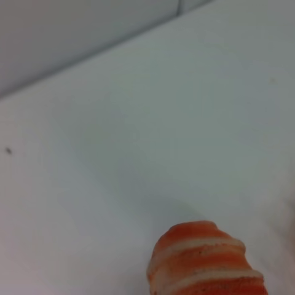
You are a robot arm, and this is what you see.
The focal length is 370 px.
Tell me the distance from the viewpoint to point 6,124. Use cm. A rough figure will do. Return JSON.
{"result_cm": 32}
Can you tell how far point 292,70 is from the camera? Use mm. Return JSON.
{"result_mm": 424}
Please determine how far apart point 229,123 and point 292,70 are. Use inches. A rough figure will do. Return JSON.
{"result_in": 5}
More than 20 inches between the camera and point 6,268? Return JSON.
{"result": false}
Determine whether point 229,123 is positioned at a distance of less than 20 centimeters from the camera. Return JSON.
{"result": false}
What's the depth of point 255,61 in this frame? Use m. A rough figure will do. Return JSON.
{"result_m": 0.43}
